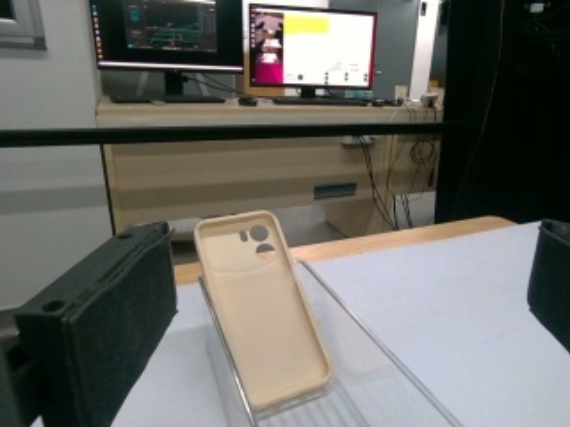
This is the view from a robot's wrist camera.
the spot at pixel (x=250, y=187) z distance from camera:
5.3 feet
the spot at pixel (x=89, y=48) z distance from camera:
4.1 feet
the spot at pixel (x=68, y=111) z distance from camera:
4.1 feet
